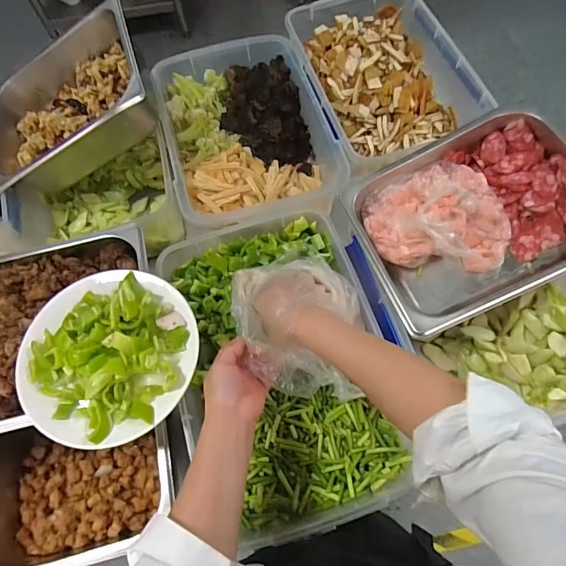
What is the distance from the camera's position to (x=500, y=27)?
2.067 m

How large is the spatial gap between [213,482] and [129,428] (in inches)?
5.35

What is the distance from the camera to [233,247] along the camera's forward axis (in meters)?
0.631

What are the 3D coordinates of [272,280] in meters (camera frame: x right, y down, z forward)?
(-0.013, -0.003, 0.520)

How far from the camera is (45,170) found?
0.745 meters

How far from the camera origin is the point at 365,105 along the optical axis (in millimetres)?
797

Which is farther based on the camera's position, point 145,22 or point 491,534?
point 145,22

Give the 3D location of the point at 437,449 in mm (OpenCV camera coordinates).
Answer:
(119, 128, 316)

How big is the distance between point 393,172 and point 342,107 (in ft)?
0.791

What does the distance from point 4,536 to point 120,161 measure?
2.076ft

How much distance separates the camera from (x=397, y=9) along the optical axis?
848 millimetres

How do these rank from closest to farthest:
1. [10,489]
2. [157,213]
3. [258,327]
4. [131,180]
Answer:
[258,327], [10,489], [157,213], [131,180]

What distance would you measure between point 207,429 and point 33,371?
9.27 inches

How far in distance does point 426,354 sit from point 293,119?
1.612 feet

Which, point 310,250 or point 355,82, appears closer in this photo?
point 310,250

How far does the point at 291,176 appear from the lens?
0.769 metres

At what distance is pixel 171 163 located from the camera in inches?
27.03

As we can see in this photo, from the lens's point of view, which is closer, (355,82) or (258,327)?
(258,327)

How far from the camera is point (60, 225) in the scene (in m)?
0.790

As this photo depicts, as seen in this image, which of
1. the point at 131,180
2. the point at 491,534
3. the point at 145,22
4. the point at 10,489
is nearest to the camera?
the point at 491,534

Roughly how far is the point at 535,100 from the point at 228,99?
1810 mm

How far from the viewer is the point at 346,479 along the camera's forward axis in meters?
0.523

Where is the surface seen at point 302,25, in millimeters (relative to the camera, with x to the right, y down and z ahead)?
(40, -527, 840)
